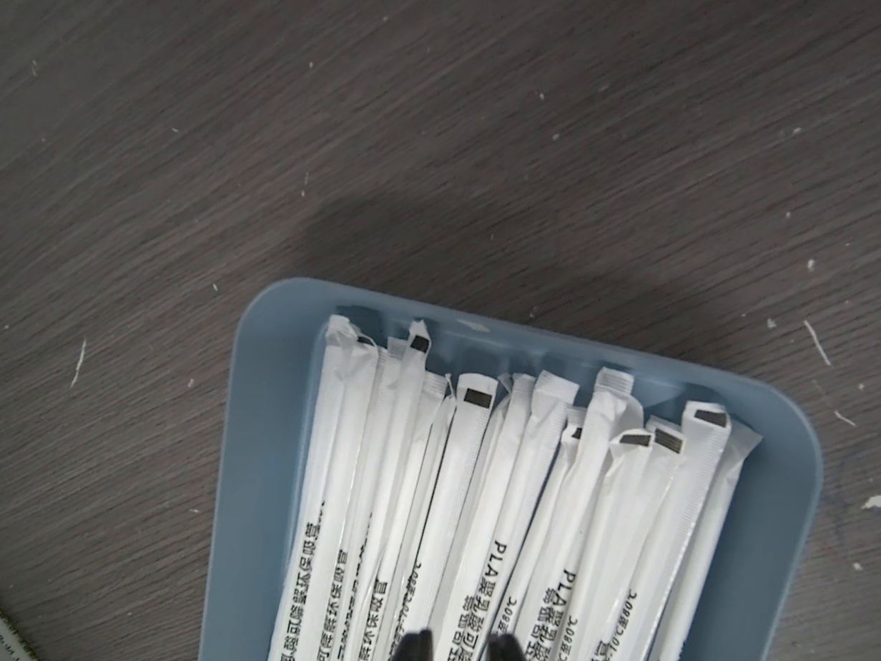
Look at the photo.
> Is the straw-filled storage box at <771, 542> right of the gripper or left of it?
right
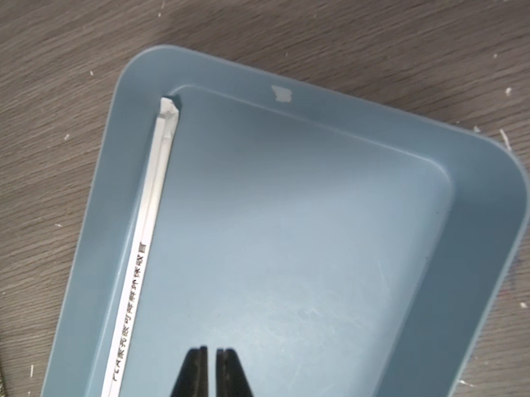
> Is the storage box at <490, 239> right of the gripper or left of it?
right
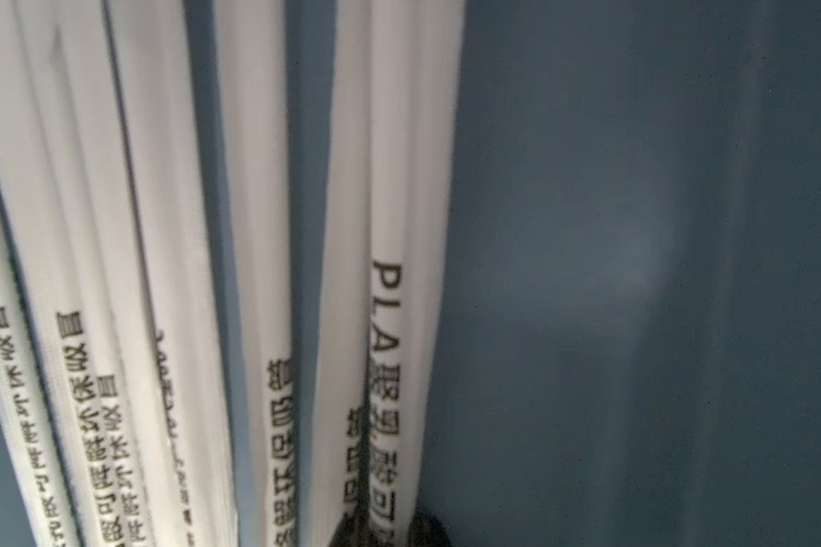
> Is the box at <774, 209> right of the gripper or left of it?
right
